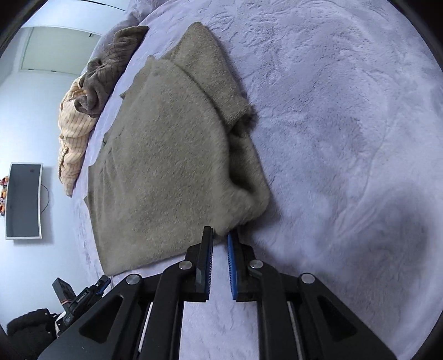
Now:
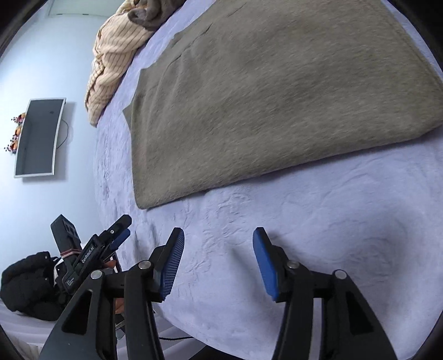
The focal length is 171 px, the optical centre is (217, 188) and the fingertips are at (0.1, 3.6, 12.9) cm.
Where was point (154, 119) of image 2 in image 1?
[99, 217]
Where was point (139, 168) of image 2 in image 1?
[100, 249]
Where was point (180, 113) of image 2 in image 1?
[109, 219]
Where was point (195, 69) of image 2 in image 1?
[110, 185]
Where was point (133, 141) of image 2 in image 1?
[93, 228]
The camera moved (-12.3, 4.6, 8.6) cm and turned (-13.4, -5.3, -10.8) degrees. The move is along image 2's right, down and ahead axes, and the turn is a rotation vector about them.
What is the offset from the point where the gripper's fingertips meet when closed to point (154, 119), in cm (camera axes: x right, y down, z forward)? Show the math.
Same point in image 1: (99, 217)
Lens distortion: too large to triangulate
Estimated depth: about 22.2 cm
Right of the camera: about -9.2 cm
Down from the camera: about -10.1 cm
From the fingertips = (right, down, depth) - fingertips = (-9.2, -10.1, 22.2) - (0.1, 3.6, 12.9) = (-9.3, -13.7, 9.3) cm
Would closing now pinch that exact spot? no
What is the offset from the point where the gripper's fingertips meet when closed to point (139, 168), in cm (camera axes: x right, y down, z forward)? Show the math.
Same point in image 1: (100, 249)
Lens distortion: too large to triangulate
Estimated depth: about 26.7 cm
Right of the camera: about -13.3 cm
Down from the camera: about -3.5 cm
From the fingertips = (right, down, depth) - fingertips = (-13.3, -3.5, 26.7) - (0.1, 3.6, 12.9) = (-13.4, -7.1, 13.8) cm
Would closing now pinch that exact spot? no
